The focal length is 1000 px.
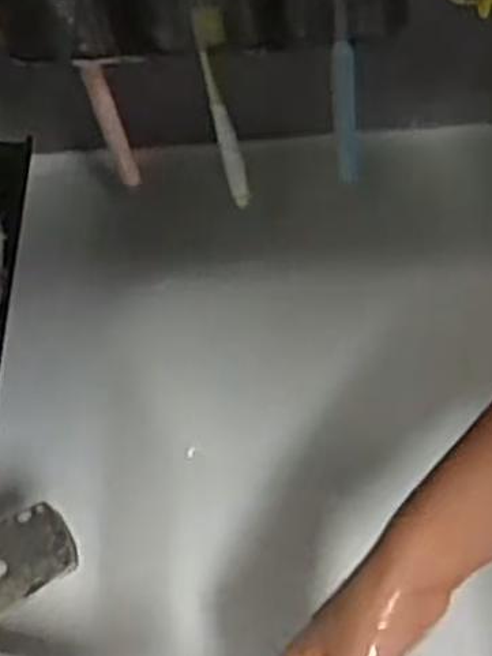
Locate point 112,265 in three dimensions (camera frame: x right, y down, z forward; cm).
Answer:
(-9.2, -4.4, 70.4)

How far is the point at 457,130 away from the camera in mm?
728

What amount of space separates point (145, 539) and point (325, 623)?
24.7 cm

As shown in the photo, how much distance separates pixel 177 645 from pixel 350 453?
0.180m

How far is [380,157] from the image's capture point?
2.360 ft

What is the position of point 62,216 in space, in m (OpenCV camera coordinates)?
(-0.129, -0.079, 0.721)

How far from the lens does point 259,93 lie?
620mm

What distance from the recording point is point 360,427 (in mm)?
729

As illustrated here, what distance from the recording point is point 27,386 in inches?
26.94

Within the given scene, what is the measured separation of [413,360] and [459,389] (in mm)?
41

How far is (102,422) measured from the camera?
0.697m

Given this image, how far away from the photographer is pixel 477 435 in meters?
0.469

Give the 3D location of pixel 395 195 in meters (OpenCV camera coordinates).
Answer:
(0.108, -0.095, 0.713)

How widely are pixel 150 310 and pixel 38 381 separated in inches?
3.49

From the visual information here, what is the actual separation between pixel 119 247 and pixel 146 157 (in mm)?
83

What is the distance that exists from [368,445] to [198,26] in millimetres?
351

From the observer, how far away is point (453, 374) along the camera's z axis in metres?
0.719

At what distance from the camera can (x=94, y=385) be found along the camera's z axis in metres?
0.695
